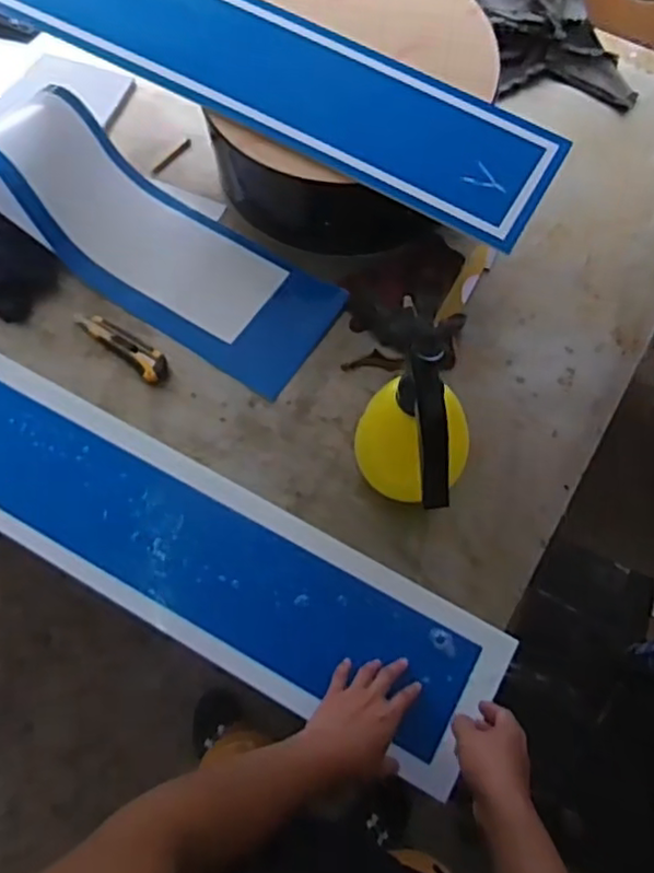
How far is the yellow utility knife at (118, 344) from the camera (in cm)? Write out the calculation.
Opposite edges: (82, 316), (163, 383)
Actual span parallel to the image plane ≈ 14.8 cm
Apparent span = √((163 - 82)² + (383 - 316)²) = 105 px
Focal length ≈ 710 px
Depth = focal length · actual span / apparent span = 710 · 14.8 / 105 = 100.1 cm
